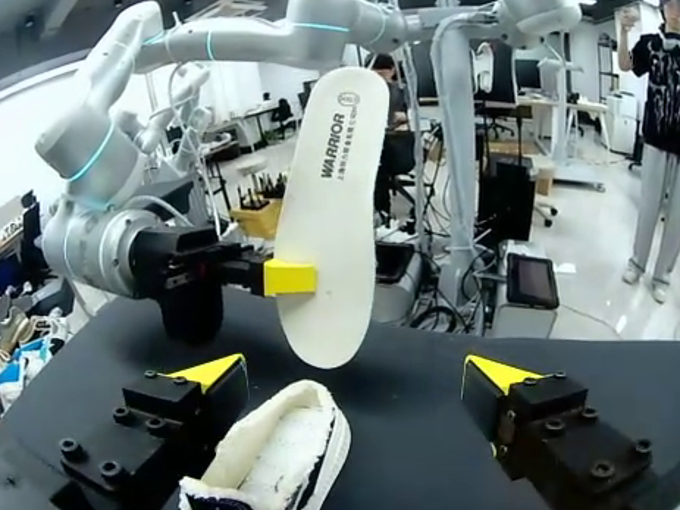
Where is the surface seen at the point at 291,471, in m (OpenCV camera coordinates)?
(-0.032, 0.135, 0.159)

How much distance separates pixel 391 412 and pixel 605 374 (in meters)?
0.247

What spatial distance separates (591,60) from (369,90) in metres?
5.666

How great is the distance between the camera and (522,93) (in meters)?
3.000

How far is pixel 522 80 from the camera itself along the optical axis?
2861mm

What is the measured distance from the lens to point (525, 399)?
0.062 metres

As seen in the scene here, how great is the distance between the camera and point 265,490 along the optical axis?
209 millimetres

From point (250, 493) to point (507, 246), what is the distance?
1.257 metres

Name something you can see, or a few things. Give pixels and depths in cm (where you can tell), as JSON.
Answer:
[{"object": "insole", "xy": [326, 221], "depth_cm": 23.8}, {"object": "shoe", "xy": [269, 501]}]

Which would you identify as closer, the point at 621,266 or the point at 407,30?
the point at 407,30

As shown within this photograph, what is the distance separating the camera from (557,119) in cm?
254.8

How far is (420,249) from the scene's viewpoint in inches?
50.47

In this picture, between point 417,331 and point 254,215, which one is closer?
point 417,331

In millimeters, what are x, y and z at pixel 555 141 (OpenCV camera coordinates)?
(2410, -1275, 2708)

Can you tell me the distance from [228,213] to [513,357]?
94.29 inches

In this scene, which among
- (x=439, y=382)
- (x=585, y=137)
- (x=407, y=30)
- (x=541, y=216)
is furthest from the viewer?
(x=585, y=137)

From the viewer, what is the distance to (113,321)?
1.529ft

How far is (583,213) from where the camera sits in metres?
1.970
